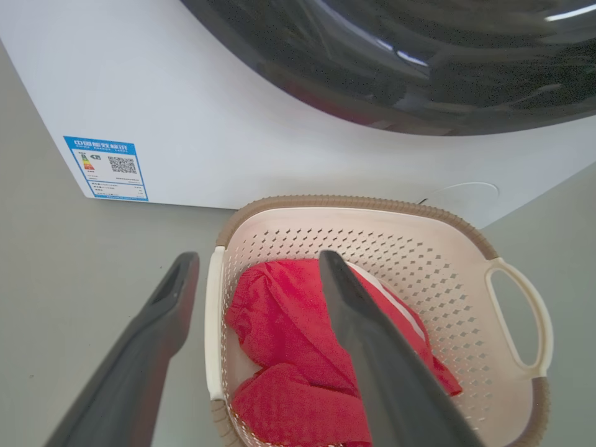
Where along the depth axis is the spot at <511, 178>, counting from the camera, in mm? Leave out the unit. 401
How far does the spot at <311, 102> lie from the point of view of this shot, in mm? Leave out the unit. 242
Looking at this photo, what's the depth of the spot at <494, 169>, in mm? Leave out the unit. 379
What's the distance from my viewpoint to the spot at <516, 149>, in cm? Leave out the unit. 34.7
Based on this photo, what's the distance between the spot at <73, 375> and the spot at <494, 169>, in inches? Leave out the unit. 21.3
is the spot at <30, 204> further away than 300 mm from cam Yep.
